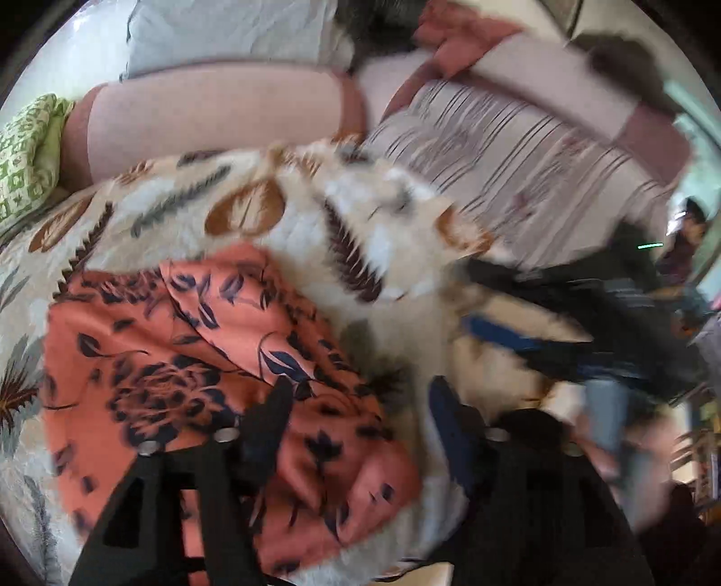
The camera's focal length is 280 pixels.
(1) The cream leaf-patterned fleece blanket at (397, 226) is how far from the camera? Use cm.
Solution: Around 35.2 centimetres
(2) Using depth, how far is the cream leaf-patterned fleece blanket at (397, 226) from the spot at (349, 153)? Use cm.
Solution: Around 34.5 centimetres
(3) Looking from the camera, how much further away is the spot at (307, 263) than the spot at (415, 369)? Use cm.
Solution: Around 6.8 centimetres
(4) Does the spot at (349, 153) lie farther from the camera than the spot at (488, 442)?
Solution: Yes
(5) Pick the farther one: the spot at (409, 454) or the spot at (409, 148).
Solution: The spot at (409, 148)
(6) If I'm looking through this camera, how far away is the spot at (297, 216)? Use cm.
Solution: Around 37.8 centimetres
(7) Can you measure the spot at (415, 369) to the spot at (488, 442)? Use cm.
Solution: Around 18.8 centimetres
